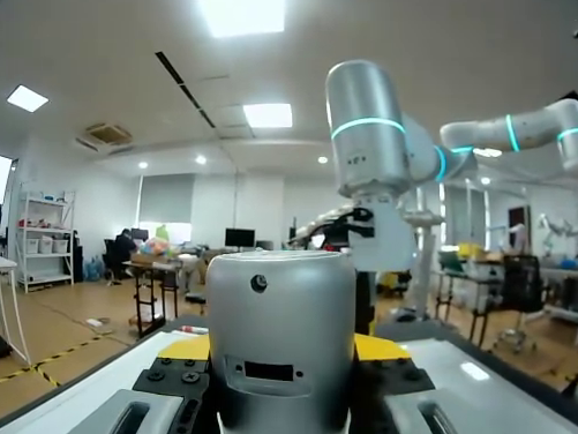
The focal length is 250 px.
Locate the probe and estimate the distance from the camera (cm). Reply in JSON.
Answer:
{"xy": [279, 386], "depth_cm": 6.2}

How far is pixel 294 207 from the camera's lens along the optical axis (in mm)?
4818

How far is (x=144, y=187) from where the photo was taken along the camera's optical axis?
473.3 cm

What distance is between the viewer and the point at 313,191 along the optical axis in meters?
4.873

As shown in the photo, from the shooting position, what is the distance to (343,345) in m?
0.068

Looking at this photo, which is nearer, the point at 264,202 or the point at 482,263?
the point at 482,263

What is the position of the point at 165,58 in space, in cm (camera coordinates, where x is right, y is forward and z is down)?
(-117.3, 176.7, -155.1)

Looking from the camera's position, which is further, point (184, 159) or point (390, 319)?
point (184, 159)

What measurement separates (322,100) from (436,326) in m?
2.800

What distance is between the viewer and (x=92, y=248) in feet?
12.405

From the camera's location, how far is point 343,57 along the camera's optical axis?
190.6 centimetres

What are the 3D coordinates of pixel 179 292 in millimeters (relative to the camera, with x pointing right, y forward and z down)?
(-1617, 3222, 1094)

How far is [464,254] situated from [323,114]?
3.658 meters

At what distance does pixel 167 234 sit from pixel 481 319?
12.207 ft

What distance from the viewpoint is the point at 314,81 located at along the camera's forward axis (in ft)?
7.687

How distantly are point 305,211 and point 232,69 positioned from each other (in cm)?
316.5

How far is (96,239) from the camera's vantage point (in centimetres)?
388.6

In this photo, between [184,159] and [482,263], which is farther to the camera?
[184,159]
